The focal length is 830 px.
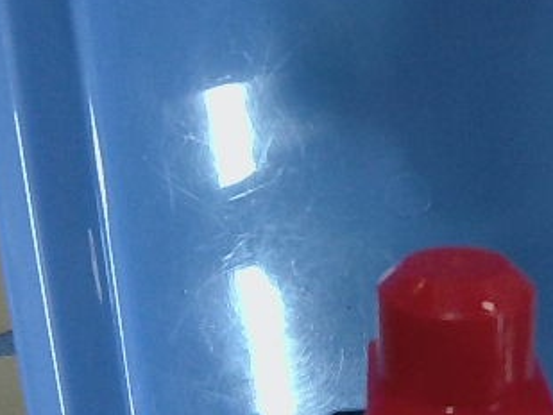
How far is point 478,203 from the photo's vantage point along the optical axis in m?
0.292

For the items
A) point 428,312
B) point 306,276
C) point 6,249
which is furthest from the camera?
point 306,276

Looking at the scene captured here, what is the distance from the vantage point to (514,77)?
27.9 centimetres

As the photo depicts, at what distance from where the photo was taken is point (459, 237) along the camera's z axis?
29.5cm

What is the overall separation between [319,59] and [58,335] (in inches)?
4.94

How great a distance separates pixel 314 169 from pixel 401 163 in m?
0.031

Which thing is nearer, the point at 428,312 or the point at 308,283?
the point at 428,312

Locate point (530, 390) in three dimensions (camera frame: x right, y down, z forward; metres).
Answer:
(0.041, 0.030, 0.133)

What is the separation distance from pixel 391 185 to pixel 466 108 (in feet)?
0.125

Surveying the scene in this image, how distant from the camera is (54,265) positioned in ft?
0.931

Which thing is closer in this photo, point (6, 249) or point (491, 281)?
point (491, 281)

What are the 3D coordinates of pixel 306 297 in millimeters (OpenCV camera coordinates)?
(11, 33, 305)

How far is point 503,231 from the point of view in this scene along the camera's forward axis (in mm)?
293

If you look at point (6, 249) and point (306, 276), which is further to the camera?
point (306, 276)

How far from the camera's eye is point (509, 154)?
0.940 ft

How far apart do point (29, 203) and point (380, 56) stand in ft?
0.404

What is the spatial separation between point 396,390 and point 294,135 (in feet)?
0.538

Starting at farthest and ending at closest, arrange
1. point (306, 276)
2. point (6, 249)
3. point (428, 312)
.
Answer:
1. point (306, 276)
2. point (6, 249)
3. point (428, 312)

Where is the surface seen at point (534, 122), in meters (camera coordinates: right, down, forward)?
(0.090, -0.030, 0.283)

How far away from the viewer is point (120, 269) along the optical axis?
306 mm

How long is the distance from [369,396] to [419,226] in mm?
163

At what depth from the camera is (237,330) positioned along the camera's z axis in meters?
0.309

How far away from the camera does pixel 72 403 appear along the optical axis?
294 millimetres
